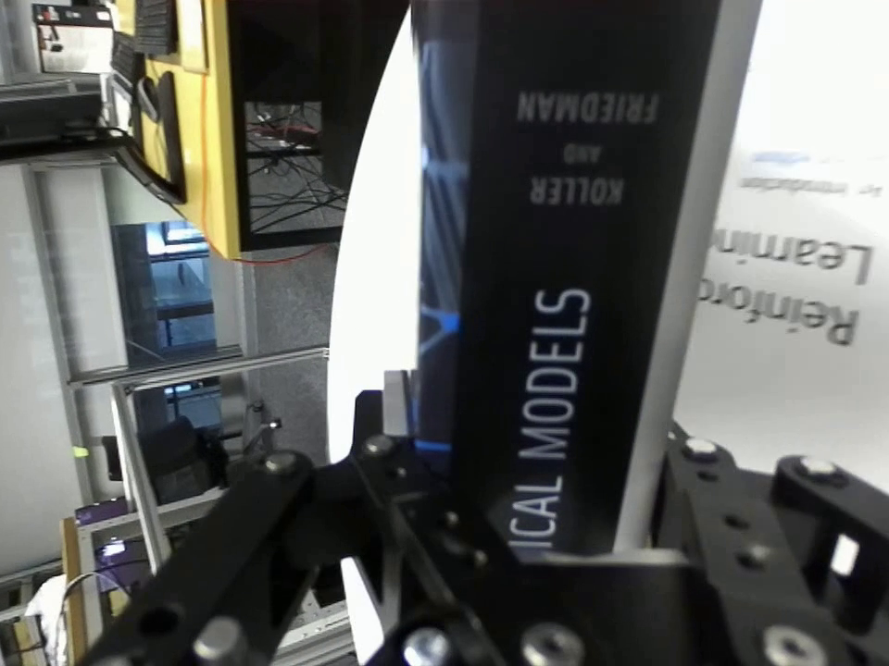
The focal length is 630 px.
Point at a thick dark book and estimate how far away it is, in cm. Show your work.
Position in the image: (572, 178)
Endpoints: (421, 278), (697, 278)
Apparent size = 697 − 421 = 276 px
Physical size ≈ 4.5 cm
Distance = focal length × physical size / apparent size = 630 × 4.5 / 276 = 10.3 cm
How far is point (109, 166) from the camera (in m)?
3.521
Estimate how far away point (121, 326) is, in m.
3.806
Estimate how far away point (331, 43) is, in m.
1.244
